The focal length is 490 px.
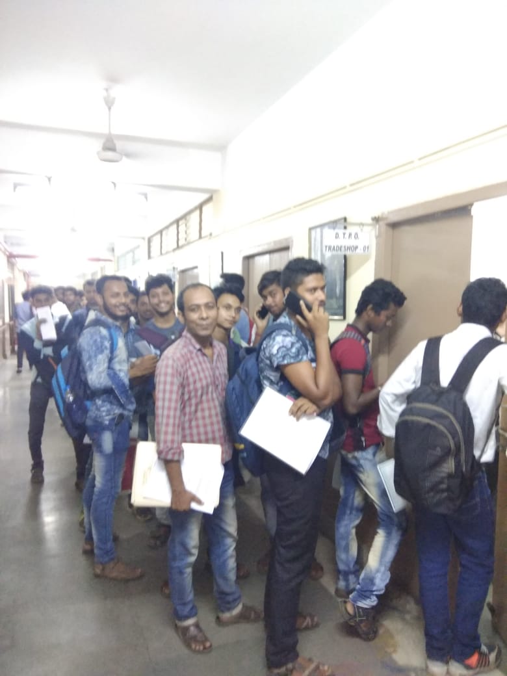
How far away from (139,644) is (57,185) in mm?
5807

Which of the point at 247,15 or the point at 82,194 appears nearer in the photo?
the point at 247,15

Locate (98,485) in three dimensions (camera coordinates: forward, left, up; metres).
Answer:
(2.53, 0.81, -0.77)

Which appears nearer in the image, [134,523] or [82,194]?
[134,523]

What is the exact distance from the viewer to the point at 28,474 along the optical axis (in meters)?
4.14

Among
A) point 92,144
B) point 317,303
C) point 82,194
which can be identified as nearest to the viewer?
point 317,303

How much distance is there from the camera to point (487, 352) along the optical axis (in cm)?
169

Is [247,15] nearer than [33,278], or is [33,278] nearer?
[247,15]

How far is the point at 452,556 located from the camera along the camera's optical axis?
2295 millimetres

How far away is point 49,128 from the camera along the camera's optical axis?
4609mm

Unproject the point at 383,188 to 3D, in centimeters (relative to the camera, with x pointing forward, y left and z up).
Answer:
(283, -75, 87)

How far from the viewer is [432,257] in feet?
8.48

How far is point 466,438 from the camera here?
1.65 meters

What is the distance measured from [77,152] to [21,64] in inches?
54.0

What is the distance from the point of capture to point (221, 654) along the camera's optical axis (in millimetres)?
2057

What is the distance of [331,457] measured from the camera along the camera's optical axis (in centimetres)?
322

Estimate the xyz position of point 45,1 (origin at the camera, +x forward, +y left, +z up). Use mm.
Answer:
(2758, 1174, 1902)

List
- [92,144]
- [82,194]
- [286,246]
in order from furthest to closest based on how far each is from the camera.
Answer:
[82,194]
[92,144]
[286,246]

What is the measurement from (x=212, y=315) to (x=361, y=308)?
0.76 metres

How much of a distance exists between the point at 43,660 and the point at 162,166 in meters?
4.58

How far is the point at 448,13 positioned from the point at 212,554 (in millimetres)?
2700

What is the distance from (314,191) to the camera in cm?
353

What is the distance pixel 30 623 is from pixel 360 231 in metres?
2.68
